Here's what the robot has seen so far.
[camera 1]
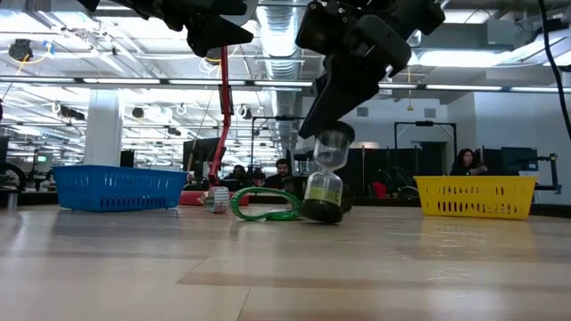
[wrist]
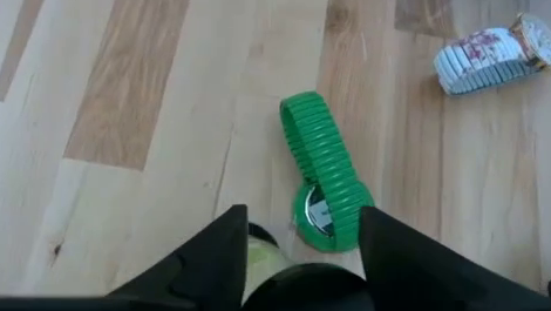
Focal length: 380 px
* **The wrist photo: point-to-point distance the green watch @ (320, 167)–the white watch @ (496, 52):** 11.1 centimetres
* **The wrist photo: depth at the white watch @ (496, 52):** 19.7 centimetres
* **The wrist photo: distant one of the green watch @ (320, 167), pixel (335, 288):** the green watch @ (320, 167)
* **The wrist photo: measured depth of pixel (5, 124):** 21.2 centimetres
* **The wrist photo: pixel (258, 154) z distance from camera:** 21.4 centimetres
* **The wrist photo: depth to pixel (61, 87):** 22.0 centimetres
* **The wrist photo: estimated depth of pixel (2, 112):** 21.4 centimetres
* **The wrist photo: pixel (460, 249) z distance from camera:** 20.4 centimetres
